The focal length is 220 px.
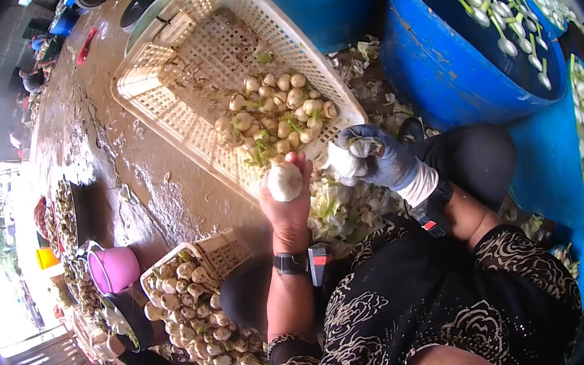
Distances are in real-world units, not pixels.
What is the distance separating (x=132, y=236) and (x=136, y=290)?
315 mm

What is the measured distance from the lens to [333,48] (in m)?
0.686

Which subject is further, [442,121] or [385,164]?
[442,121]

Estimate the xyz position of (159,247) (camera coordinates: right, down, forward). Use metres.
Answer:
(-0.624, 0.307, 0.870)

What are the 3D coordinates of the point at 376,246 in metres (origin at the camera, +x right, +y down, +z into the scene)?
(0.165, 0.126, 0.398)

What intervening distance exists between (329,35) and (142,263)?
134.6 centimetres

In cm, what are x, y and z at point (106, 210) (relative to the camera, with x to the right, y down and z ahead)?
(-107.8, 16.1, 93.5)

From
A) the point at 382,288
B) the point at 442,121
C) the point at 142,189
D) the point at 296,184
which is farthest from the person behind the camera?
the point at 142,189

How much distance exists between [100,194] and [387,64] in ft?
5.129

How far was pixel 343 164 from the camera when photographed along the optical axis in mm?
271

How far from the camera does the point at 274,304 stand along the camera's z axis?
1.072ft

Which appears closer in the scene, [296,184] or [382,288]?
[382,288]

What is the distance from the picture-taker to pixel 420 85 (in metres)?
0.491

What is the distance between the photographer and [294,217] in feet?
1.137

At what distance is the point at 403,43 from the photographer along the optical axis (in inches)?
16.61

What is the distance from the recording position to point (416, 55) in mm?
402

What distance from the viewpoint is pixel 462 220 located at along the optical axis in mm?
263

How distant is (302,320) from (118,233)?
1166 millimetres

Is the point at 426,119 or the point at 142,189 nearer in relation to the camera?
the point at 426,119

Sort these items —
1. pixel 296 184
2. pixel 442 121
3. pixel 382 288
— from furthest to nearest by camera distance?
pixel 442 121
pixel 296 184
pixel 382 288

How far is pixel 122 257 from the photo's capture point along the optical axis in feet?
2.663

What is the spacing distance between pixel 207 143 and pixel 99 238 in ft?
3.937

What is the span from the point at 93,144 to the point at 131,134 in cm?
40.7
